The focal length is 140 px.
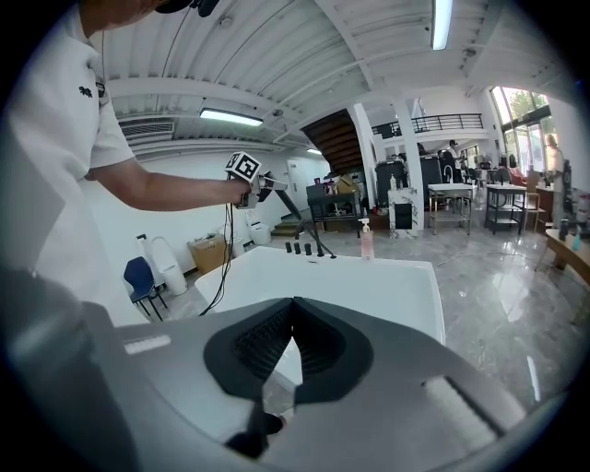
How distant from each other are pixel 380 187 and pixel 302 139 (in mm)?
3085

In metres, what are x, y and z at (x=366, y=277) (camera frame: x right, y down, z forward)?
(0.381, 0.248, 0.680)

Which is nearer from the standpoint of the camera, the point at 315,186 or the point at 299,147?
the point at 315,186

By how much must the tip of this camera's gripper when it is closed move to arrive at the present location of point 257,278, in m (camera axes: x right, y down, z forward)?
(-0.282, 0.317, 0.913)

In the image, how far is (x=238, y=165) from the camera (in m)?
0.334

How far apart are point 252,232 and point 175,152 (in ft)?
8.210

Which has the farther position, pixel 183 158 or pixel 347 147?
pixel 347 147

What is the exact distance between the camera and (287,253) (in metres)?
1.165

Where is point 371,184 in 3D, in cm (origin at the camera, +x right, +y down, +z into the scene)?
(159.1, -96.6, 264.9)

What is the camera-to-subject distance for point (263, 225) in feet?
11.877

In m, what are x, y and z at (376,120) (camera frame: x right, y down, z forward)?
(4.223, -5.749, 5.509)

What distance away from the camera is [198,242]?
216.5 centimetres

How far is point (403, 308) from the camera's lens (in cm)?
45.4

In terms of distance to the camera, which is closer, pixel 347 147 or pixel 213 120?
pixel 213 120

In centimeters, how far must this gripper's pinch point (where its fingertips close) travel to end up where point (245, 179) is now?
34.2

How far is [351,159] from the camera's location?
397.0 centimetres

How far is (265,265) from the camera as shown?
3.730 ft

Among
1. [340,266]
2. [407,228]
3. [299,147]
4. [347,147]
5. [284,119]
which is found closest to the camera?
[340,266]

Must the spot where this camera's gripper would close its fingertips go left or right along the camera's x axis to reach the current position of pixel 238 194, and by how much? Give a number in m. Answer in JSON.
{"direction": "left", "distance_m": 0.159}

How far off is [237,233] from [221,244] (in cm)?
113.3

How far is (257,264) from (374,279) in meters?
0.908

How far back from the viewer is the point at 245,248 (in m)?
3.414

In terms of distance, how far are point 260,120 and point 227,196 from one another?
269.4 centimetres

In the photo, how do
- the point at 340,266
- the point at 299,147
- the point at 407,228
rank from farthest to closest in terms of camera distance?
the point at 299,147 → the point at 407,228 → the point at 340,266

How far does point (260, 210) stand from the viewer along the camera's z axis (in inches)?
153.03

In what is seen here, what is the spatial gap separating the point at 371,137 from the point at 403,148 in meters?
3.810

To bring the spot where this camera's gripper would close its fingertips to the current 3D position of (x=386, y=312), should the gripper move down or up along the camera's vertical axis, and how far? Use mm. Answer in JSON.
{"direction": "down", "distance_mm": 305}
